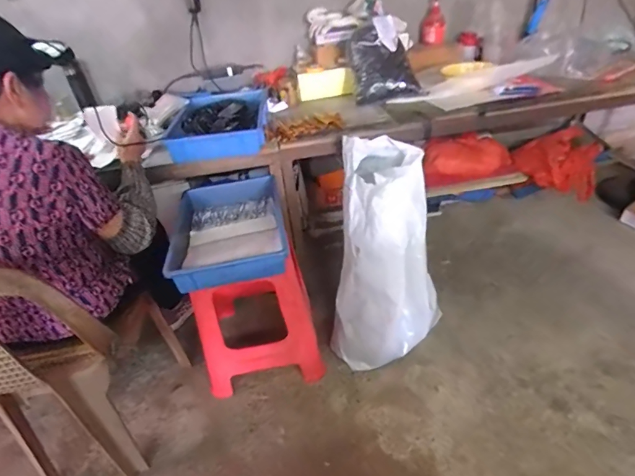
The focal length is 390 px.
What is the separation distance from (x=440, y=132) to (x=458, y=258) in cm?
65.9

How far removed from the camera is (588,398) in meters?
1.127

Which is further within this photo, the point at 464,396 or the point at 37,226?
the point at 464,396

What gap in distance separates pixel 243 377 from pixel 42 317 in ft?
2.050

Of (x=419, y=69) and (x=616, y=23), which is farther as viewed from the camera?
(x=616, y=23)

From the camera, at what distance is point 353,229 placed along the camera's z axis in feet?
3.817

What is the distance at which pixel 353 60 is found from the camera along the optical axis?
149.9 cm

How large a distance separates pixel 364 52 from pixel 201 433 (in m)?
1.394

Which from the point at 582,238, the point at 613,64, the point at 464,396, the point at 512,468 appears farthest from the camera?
the point at 582,238

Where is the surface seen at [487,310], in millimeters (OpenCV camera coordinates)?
(648, 279, 1500)

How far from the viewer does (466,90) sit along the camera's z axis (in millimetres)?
1465

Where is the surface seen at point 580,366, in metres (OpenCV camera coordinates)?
(0.816, 0.400, 1.217)

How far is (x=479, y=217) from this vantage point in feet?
6.740

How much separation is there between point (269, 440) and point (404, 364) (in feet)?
1.590

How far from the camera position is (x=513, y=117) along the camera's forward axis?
1.410 meters

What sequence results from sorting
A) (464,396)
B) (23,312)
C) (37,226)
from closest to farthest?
1. (37,226)
2. (23,312)
3. (464,396)

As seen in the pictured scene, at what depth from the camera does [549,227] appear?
6.073 feet

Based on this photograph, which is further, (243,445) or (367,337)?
(367,337)

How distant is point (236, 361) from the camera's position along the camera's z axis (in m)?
1.202

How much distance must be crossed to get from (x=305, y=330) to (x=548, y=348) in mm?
807

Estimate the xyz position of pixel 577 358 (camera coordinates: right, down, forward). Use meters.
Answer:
(0.820, 0.383, 1.239)

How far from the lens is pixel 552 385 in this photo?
117.0 centimetres

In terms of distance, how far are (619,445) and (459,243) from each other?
98.1 cm
